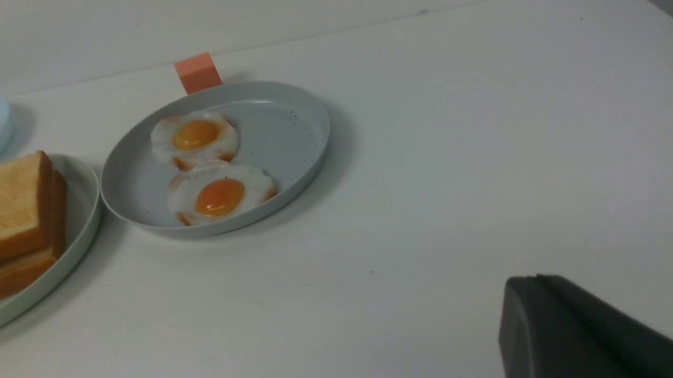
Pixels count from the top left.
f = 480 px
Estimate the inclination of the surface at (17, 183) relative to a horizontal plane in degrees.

5

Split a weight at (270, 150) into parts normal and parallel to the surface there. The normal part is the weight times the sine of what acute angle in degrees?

89

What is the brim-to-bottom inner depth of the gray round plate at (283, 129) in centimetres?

1.6

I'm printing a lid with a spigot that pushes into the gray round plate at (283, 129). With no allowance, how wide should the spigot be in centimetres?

17.9

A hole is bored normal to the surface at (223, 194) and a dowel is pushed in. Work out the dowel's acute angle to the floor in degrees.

85

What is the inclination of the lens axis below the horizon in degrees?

43

